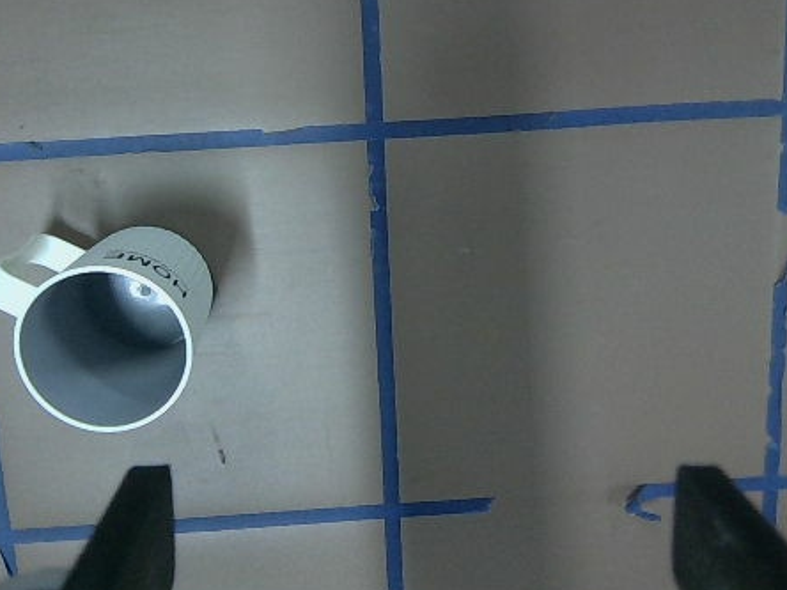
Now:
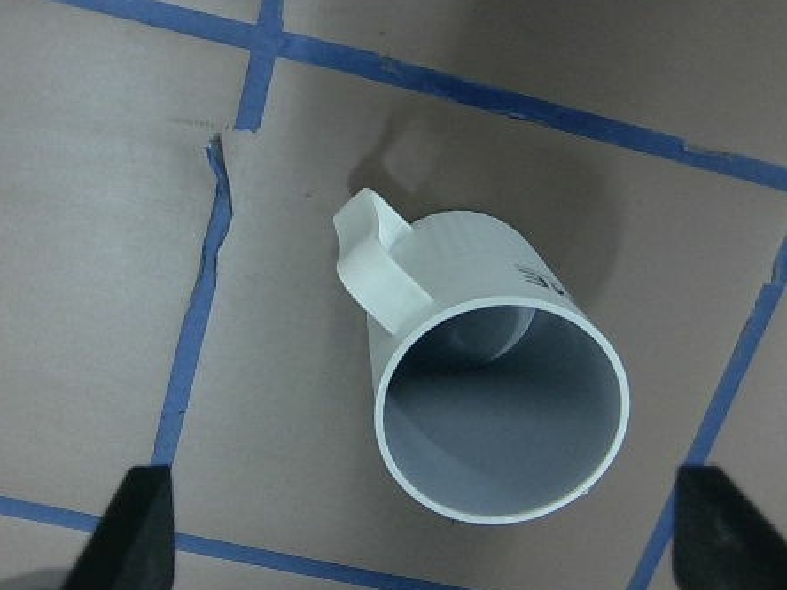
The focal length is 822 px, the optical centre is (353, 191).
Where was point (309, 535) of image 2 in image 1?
hidden
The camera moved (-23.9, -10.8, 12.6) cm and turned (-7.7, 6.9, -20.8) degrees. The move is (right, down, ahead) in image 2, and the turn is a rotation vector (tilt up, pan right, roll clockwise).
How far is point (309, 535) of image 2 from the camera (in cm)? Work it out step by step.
Match in image 1: hidden, so can't triangulate
Depth by eye ≈ 37.0 cm
